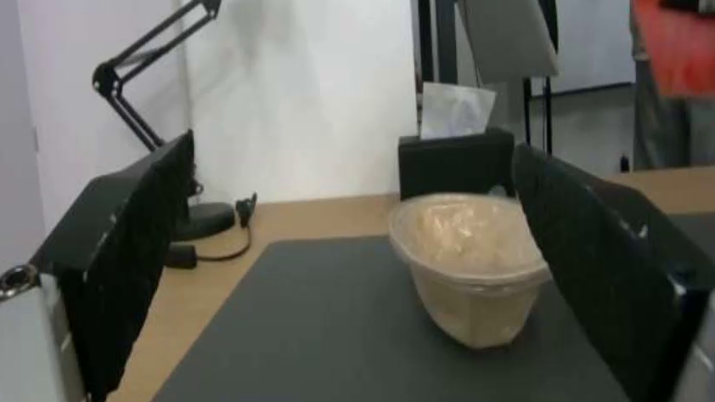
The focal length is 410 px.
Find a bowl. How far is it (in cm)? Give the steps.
Pixel: (469, 248)
Opposite edges: (441, 194), (513, 339)
Size in the image = √((513 − 441)² + (339 − 194)²) = 162 px
Physical size ≈ 16.6 cm
Depth = focal length × physical size ÷ size in the image = 410 × 16.6 ÷ 162 = 42.0 cm
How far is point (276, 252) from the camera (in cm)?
63.6
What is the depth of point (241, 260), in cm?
63.8
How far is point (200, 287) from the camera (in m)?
0.56
